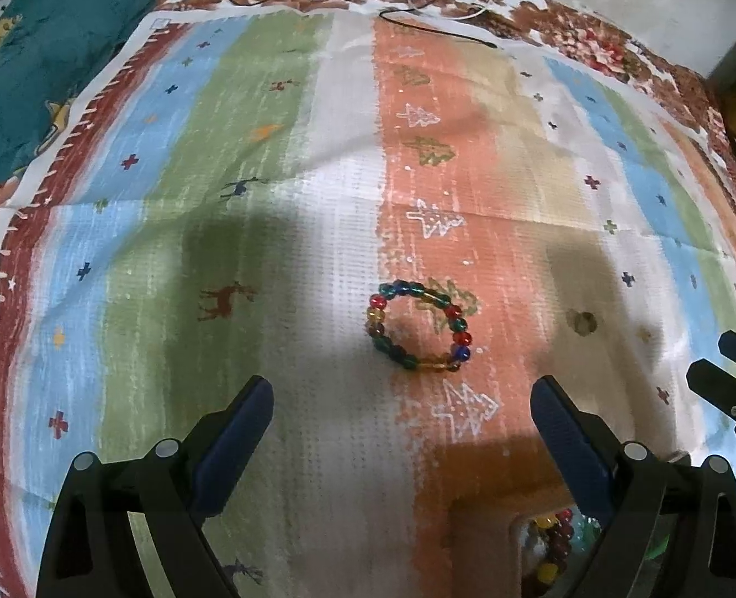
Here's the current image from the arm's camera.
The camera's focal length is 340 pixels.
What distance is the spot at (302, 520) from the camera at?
0.147 m
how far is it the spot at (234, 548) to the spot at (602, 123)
0.623 m
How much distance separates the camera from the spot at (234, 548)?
0.133 m
